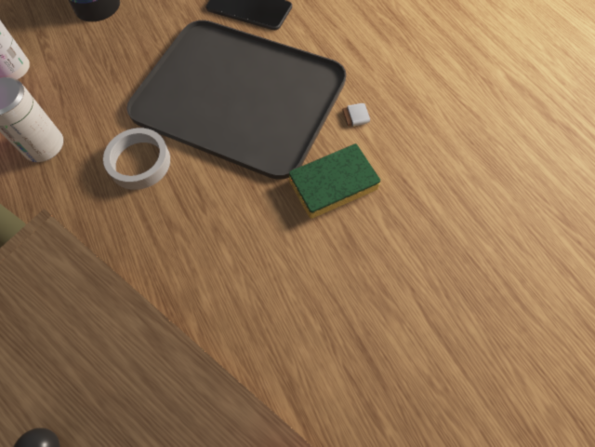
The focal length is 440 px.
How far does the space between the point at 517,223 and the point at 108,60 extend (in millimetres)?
708

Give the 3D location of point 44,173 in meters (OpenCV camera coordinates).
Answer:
(-0.393, -0.077, 0.658)

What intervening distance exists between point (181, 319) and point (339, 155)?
0.317 meters

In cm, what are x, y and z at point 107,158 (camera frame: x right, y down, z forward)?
(-28.5, -9.7, 64.2)

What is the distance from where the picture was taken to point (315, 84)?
0.728m

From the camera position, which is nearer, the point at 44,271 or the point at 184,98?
the point at 44,271

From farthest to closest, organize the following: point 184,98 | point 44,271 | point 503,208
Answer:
point 184,98
point 503,208
point 44,271

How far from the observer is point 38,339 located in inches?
14.43

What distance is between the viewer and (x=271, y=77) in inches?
28.91

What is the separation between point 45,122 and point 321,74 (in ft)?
1.432

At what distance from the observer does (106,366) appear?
358 millimetres

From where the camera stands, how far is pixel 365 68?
746 mm

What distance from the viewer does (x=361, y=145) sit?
2.235 ft

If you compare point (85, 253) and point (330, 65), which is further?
point (330, 65)

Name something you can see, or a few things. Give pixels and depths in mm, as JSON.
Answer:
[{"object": "plug", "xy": [356, 115], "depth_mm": 693}, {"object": "can", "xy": [19, 118], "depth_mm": 581}]

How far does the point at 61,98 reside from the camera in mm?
721

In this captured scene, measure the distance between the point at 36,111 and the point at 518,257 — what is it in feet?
2.277

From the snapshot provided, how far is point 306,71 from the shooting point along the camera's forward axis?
740 millimetres
